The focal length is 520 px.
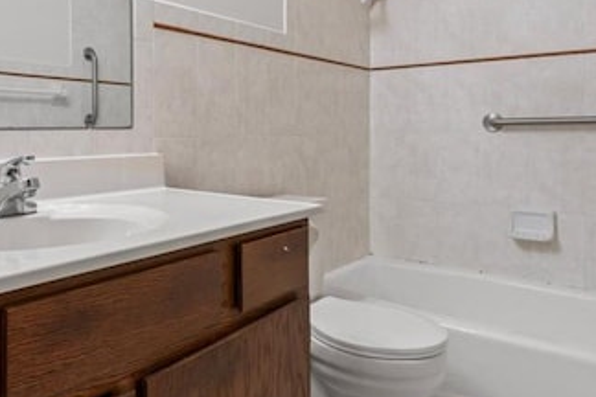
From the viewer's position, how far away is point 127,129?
4.45ft

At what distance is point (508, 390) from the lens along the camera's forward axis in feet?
6.03

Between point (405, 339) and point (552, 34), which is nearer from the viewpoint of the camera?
point (405, 339)

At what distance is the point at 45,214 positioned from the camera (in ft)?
3.34

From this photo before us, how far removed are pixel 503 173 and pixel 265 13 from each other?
1228mm

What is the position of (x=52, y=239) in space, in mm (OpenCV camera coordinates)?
(-503, 84, 1016)

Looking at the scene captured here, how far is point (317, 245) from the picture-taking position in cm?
193

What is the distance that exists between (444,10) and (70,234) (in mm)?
1982

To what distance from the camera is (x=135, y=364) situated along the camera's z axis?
79 centimetres

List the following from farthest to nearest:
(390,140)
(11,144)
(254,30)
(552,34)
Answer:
1. (390,140)
2. (552,34)
3. (254,30)
4. (11,144)

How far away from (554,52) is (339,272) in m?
1.26

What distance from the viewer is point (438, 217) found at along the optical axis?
250cm

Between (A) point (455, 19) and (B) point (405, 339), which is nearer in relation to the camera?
(B) point (405, 339)

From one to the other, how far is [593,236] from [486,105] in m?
0.64

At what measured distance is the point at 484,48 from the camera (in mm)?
2302

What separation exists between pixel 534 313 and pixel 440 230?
48cm

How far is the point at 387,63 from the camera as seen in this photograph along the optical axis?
253 cm

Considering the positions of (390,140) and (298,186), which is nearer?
(298,186)

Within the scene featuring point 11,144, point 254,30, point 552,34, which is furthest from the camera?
point 552,34

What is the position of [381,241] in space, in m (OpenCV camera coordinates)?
(0.39, 0.19, 2.65)

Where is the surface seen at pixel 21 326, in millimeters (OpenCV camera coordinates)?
(-339, 155, 614)

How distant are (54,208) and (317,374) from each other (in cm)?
97

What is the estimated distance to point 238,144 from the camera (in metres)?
1.74
